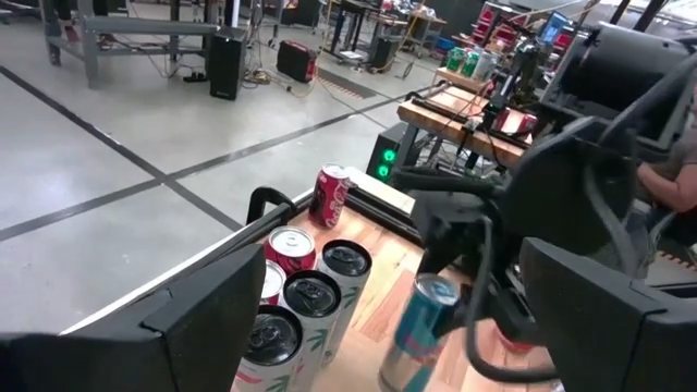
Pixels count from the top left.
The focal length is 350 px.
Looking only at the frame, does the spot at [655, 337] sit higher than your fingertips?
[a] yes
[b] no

[b] no

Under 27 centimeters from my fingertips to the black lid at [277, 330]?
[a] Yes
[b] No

[a] Yes

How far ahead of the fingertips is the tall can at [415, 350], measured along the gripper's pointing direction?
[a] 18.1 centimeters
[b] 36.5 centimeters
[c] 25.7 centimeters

[a] 18.1 centimeters

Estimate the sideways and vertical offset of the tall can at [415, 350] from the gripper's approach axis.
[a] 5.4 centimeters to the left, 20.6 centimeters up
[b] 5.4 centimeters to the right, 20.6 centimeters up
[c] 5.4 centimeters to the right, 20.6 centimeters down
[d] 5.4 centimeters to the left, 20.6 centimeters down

[c] 5.4 centimeters to the right, 20.6 centimeters down

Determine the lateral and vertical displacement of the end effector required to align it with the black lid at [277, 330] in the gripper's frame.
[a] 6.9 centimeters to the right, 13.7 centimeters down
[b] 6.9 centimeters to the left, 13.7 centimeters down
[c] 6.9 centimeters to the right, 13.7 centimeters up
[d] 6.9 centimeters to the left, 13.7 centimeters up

[b] 6.9 centimeters to the left, 13.7 centimeters down

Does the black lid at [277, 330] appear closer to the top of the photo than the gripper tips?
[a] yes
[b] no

[b] no

